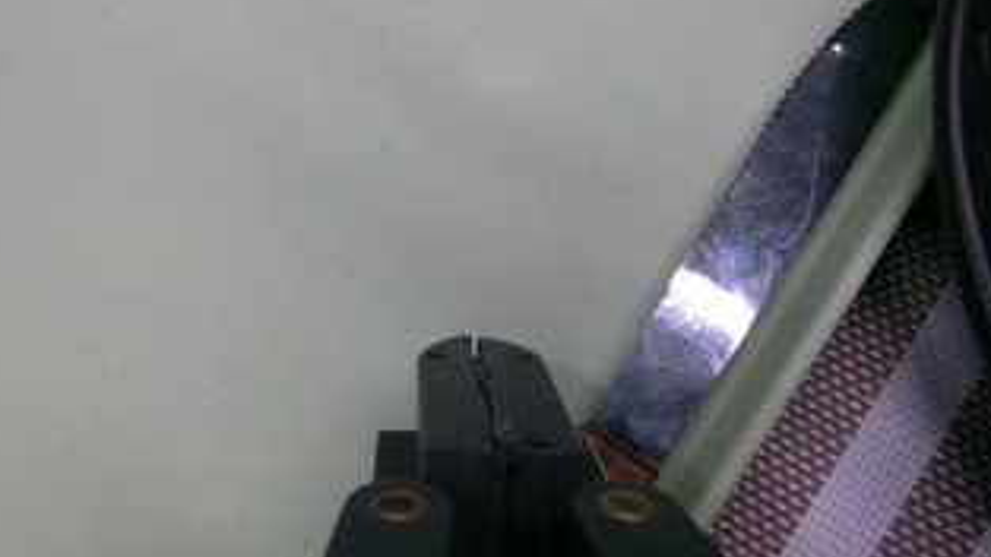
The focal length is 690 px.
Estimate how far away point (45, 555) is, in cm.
11.7
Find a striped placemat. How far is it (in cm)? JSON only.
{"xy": [891, 504], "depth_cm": 10.6}
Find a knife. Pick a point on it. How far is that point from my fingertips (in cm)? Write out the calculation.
Where the fingertips would meet: at (471, 393), depth ≈ 11.2 cm
Knife: at (726, 276), depth ≈ 11.1 cm
Ahead = object depth - fingertip depth = 11.1 - 11.2 = -0.1 cm
Right of the fingertips ≈ 4.1 cm
Down from the fingertips ≈ -1.9 cm
Straight-line distance = √(ahead² + right² + down²) = √((-0.1)² + 4.1² + (-1.9)²) = 4.5 cm
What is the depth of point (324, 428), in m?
0.117
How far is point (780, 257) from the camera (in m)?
0.110
